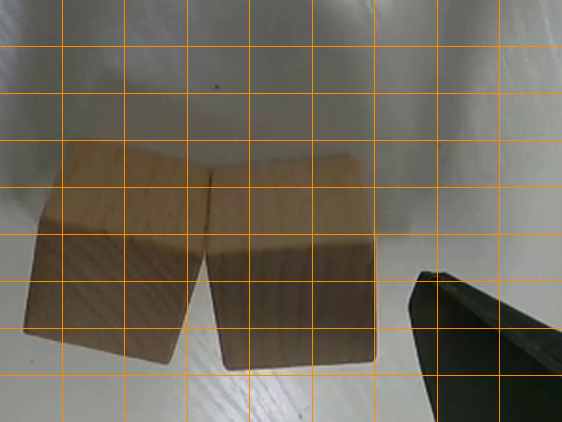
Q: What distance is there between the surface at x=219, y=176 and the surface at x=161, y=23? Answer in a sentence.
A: The distance separating the surface at x=219, y=176 and the surface at x=161, y=23 is roughly 3.3 cm.
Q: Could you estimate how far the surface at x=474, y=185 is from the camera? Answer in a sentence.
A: The distance from the camera to the surface at x=474, y=185 is 15.9 cm.
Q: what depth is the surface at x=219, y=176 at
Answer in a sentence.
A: The distance from the camera to the surface at x=219, y=176 is 15.1 cm.
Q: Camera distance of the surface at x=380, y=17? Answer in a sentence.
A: The camera is separated from the surface at x=380, y=17 by 13.7 cm.
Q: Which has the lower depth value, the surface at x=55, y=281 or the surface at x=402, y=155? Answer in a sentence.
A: Out of the surface at x=55, y=281 and the surface at x=402, y=155, closest to the camera is the surface at x=55, y=281.
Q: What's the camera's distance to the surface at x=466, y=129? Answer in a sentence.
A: The camera sees the surface at x=466, y=129 at a depth of 15.1 cm.
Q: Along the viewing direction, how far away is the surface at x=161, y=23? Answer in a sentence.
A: The surface at x=161, y=23 sits 13.5 cm from the camera.
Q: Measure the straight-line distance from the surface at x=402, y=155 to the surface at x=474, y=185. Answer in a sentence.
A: The surface at x=474, y=185 lies at a distance from the surface at x=402, y=155 of about 1.7 cm.
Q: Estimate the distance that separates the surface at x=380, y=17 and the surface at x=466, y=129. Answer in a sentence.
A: The real-world distance between the surface at x=380, y=17 and the surface at x=466, y=129 is approximately 3.0 cm.
